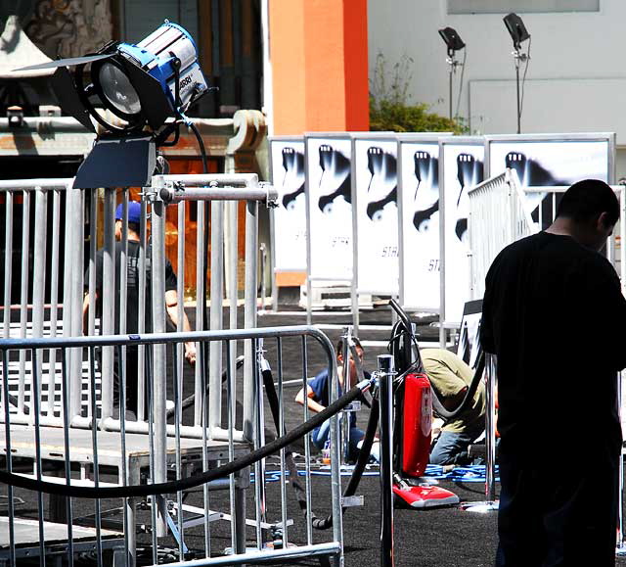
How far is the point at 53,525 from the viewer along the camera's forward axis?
10203 mm

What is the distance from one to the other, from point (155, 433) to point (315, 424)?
2.50 ft

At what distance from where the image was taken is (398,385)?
1438 centimetres

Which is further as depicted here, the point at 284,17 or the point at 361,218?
the point at 284,17

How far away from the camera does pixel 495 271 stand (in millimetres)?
9703

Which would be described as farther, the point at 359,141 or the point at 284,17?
the point at 284,17

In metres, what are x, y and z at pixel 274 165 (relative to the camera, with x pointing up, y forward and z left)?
(1.63, 35.37, 0.53)

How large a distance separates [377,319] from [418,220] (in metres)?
10.1

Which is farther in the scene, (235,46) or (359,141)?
(235,46)

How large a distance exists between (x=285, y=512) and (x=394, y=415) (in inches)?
184

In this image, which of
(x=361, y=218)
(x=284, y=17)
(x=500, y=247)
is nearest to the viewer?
(x=500, y=247)

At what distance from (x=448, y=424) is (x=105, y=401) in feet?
22.6

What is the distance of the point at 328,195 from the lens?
3350 cm

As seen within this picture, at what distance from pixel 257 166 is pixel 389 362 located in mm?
34999

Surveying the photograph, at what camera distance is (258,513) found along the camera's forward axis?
1014 cm

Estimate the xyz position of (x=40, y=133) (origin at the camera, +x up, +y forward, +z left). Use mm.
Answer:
(2454, 42062, 4468)

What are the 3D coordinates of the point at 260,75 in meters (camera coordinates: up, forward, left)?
(3.71, 45.87, 0.94)

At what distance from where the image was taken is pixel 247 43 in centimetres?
4587

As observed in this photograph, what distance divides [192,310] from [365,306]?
9.60 ft

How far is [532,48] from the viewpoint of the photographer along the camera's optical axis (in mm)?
55656

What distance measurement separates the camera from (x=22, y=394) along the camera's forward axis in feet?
37.6

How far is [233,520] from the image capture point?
384 inches

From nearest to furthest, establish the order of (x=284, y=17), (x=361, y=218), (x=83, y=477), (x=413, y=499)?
(x=83, y=477)
(x=413, y=499)
(x=361, y=218)
(x=284, y=17)
